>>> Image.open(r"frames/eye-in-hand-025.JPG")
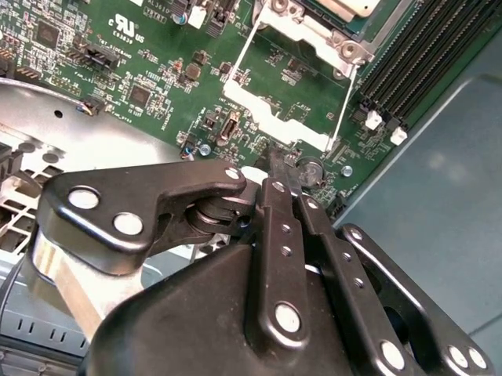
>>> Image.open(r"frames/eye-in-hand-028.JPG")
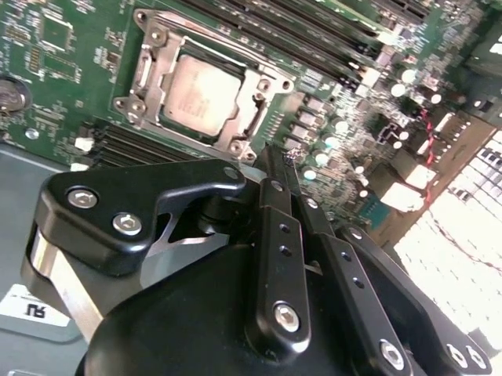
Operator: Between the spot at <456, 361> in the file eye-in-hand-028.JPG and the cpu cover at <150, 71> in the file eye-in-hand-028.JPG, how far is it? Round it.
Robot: My estimate is 8 inches.
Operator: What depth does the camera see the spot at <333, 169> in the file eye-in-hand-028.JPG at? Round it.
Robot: Roughly 9 inches.
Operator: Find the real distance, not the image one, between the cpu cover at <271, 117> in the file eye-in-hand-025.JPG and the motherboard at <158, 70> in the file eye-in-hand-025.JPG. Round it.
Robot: Roughly 3 inches.
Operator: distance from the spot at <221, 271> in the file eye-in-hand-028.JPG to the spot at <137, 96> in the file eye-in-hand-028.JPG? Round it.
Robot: They're about 6 inches apart.
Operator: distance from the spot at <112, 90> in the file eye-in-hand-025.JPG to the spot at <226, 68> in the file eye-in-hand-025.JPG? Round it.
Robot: About 3 inches, straight-line.
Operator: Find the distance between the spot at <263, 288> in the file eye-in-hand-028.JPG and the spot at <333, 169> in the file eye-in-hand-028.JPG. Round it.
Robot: Roughly 7 inches.
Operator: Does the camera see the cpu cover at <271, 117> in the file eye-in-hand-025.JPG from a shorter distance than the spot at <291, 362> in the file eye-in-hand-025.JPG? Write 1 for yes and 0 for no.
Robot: 0
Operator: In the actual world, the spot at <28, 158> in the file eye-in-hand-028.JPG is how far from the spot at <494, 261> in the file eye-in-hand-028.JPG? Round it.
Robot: 12 inches or so.
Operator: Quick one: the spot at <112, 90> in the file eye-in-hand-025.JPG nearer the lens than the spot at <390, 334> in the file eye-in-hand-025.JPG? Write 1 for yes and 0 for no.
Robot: 0
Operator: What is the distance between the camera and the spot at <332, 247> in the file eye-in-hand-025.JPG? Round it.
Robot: The depth is 4 inches.
